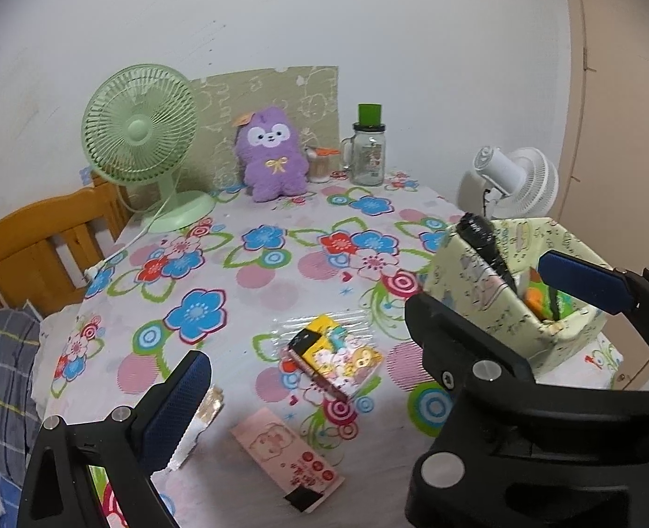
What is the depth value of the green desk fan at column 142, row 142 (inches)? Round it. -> 14 inches, roughly.
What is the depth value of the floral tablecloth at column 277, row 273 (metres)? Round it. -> Roughly 0.38 metres from the viewpoint.
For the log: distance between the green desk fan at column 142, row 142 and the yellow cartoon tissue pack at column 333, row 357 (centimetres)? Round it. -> About 42 centimetres.
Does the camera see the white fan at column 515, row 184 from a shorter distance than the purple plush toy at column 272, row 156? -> no
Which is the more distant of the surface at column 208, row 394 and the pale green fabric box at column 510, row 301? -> The surface at column 208, row 394 is further away.
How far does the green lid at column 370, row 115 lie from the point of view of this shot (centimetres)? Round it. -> Looks like 55 centimetres.
